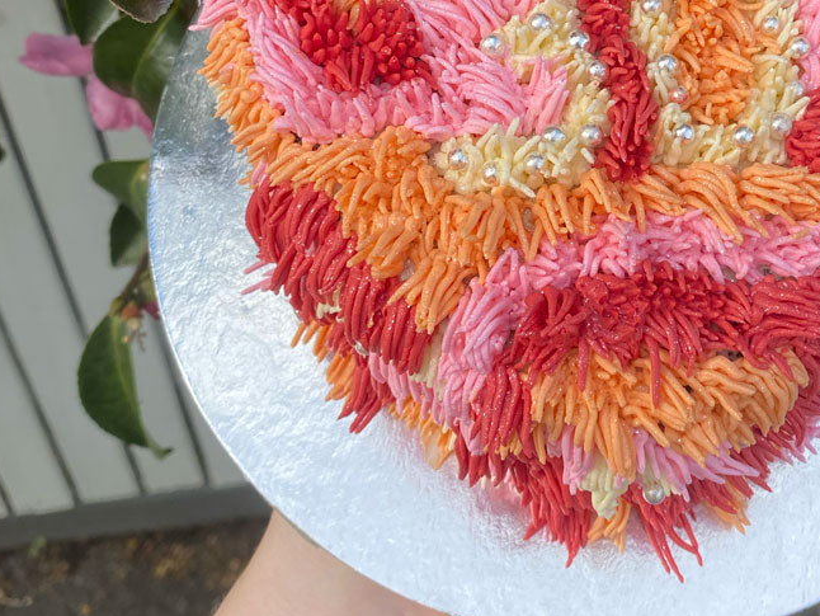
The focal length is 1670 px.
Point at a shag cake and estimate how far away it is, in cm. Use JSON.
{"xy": [604, 122], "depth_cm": 42.0}
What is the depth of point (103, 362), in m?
0.612
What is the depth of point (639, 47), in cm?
42.9
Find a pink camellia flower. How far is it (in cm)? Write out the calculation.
Position in the image: (80, 67)
Opposite edges: (27, 36), (150, 136)
Size in the image = sqrt((150 - 27)^2 + (136 - 36)^2) = 159 px
Real size ≈ 6.1 cm
Distance = focal length * real size / size in the image = 1670 * 6.1 / 159 = 64.1 cm
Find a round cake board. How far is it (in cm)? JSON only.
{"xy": [606, 582], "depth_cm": 46.7}
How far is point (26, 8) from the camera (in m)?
0.746
